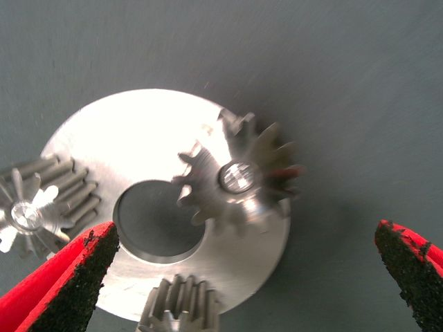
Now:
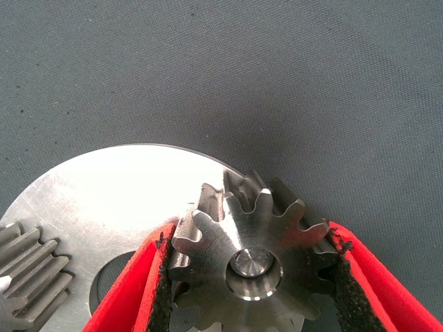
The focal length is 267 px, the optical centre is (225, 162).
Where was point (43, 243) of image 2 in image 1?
[75, 171]
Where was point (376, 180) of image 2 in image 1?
[348, 125]
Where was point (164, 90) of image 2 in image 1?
[171, 44]
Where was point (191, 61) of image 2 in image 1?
[193, 20]
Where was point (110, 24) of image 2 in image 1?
out of view
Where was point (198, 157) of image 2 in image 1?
[199, 100]
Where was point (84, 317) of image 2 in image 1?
hidden
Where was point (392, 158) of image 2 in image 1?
[363, 105]
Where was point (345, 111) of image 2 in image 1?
[323, 63]
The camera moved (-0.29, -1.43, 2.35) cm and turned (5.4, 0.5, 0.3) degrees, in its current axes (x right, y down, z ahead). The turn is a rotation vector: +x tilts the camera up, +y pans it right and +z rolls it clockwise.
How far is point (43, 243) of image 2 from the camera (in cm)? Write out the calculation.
In image 1: (75, 171)
Lens distortion: small
With the camera's turn undone = (75, 171) rotated by (-5.4, -0.5, -0.3) degrees = (71, 197)
Disparity in y = 197 − 243 = -46 px
Pixels from centre = 197 − 162 = 35 px
Depth = (focal length × move down − pixels from centre × move ahead) / disparity = (267 × (-1.43) − 35 × 2.35) / (-46) = (-381.81 − 82.25) / (-46) = -464.06 / (-46) = 10.1 cm
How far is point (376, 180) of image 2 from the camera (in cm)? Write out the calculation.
In image 1: (348, 125)
Lens distortion: small
With the camera's turn undone = (348, 125) rotated by (-5.4, -0.5, -0.3) degrees = (344, 150)
Disparity in x = 344 − 376 = -32 px
Pixels from centre = 344 − 225 = 119 px
Depth = (focal length × move right − pixels from centre × move ahead) / disparity = (267 × (-0.29) − 119 × 2.35) / (-32) = (-77.43 − 279.65) / (-32) = -357.08 / (-32) = 11.2 cm
